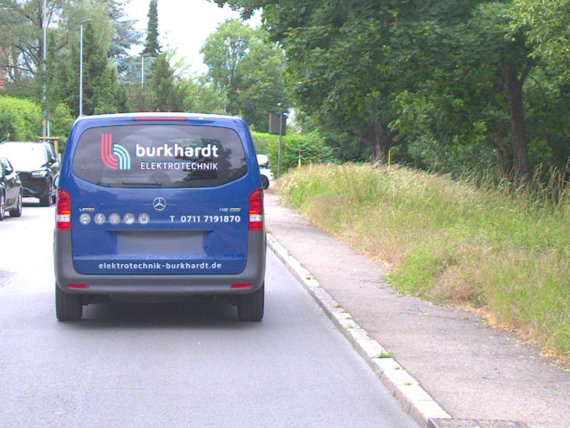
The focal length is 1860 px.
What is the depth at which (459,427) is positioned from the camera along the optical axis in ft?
32.3

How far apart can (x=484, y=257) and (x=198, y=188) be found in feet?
17.0

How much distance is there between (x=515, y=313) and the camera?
16.2 metres

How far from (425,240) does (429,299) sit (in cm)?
561

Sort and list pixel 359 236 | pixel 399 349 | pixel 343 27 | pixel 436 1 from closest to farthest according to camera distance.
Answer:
pixel 399 349
pixel 359 236
pixel 436 1
pixel 343 27

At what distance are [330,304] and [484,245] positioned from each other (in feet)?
7.92

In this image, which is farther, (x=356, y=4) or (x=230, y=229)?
(x=356, y=4)

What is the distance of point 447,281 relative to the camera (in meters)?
19.3

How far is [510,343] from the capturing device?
48.1ft

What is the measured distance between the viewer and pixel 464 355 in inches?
533

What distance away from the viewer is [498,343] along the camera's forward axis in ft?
48.0

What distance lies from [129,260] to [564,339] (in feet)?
11.8

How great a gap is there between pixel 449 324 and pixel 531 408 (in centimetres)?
531

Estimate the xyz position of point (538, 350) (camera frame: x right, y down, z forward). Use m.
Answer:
(1.92, 1.02, 14.17)

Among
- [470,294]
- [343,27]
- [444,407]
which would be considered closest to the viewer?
[444,407]

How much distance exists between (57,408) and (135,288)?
416cm

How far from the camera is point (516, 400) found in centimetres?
1101

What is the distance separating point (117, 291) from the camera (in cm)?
1527

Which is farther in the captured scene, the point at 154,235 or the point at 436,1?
the point at 436,1

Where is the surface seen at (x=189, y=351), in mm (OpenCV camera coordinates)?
(-718, 1034, 14037)

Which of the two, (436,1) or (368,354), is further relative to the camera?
(436,1)

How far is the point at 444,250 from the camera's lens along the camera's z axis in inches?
813

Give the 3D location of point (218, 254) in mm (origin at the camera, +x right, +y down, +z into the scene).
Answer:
(-551, 329, 15390)
